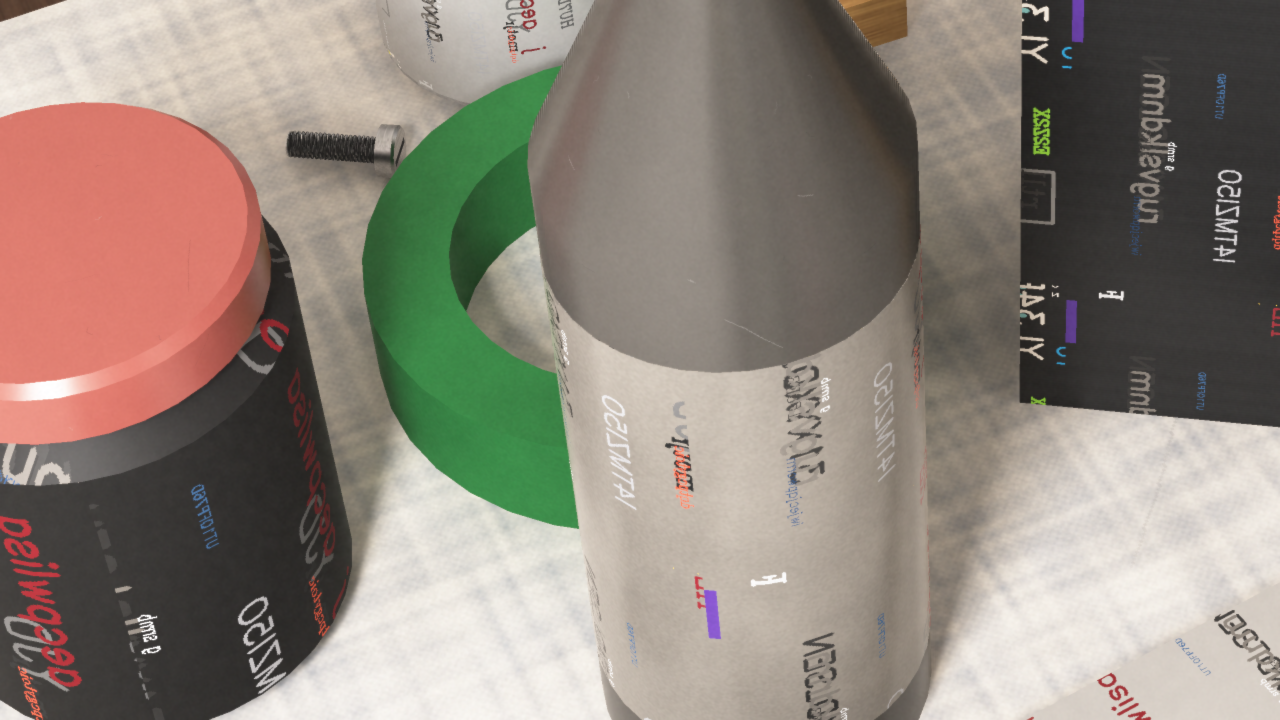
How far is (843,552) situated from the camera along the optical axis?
564 mm

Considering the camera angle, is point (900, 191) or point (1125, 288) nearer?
point (900, 191)

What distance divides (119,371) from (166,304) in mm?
15

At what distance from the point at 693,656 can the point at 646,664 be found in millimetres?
13

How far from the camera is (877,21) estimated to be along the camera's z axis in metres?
0.738

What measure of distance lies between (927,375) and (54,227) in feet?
0.608

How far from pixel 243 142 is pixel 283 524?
15.3cm

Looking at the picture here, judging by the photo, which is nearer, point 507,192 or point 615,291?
point 615,291

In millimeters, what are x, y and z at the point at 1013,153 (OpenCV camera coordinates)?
(79, -44, 717)

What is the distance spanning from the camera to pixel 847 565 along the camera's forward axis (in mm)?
567

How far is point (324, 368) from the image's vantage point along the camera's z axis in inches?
27.22

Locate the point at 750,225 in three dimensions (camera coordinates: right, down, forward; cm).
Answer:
(1.7, -2.0, 50.7)

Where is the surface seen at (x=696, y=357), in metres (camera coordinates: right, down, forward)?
(0.009, 0.000, 0.523)

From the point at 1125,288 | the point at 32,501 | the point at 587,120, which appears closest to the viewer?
the point at 587,120

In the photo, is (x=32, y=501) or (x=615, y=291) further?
(x=32, y=501)

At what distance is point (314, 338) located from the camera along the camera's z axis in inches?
27.45

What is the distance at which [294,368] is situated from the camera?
59.7cm

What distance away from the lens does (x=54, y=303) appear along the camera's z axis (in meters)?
0.572

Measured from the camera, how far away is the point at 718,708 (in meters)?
0.590

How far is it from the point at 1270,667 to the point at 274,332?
0.186 metres

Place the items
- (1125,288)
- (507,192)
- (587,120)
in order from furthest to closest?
(507,192), (1125,288), (587,120)

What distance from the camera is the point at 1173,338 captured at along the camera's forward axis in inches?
25.47

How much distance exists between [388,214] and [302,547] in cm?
9.4
